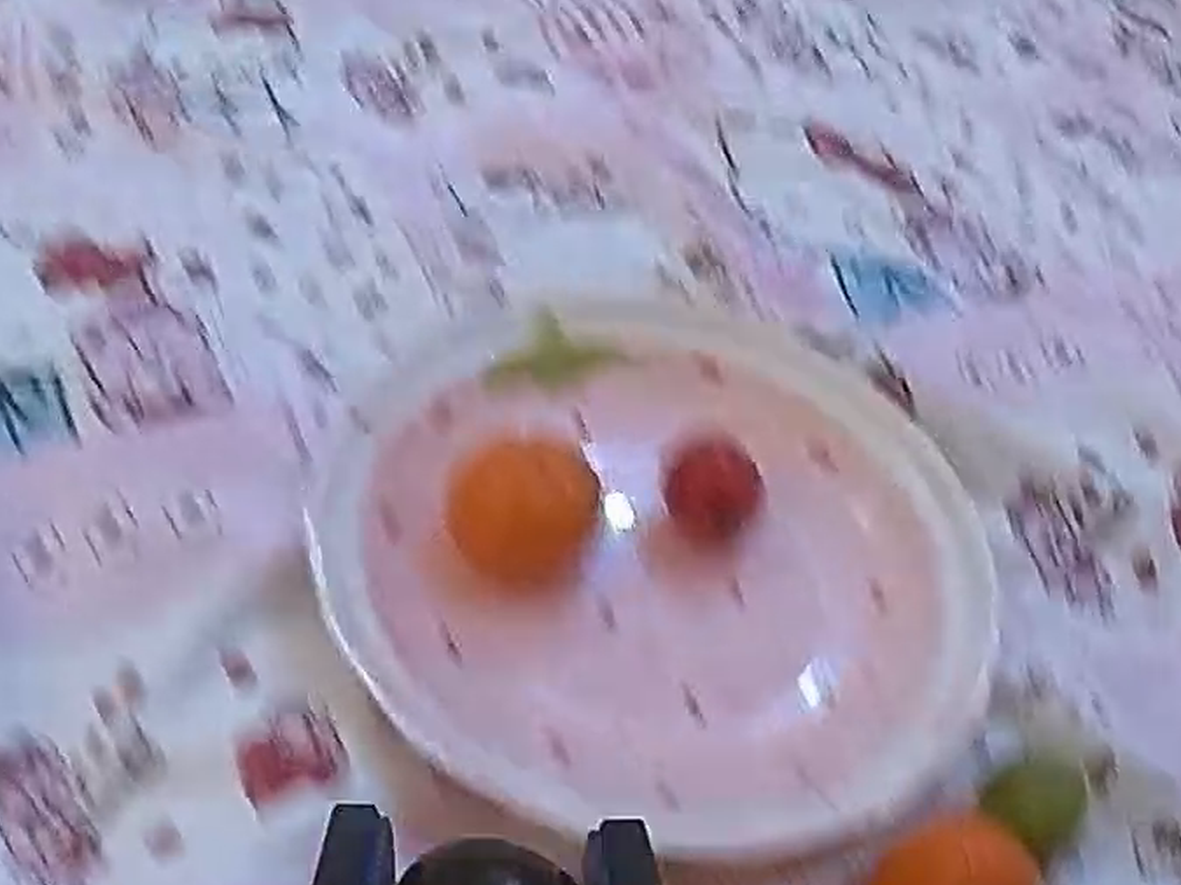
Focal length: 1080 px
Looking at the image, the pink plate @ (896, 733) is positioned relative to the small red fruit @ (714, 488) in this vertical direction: down.
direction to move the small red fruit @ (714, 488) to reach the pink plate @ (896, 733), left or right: right
